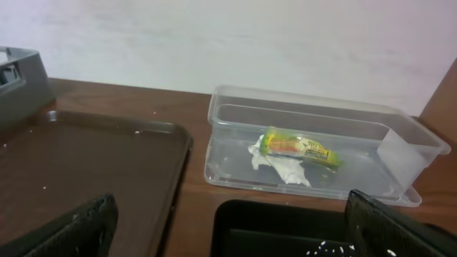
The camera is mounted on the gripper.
Operator: right shift needed to reach the snack packet at pixel (300, 145)?
Robot: yes
Operator: What distance along the pointing axis separates the jaws from the snack packet at pixel (300, 145)? Roughly is fine.
Robot: About 239 mm.
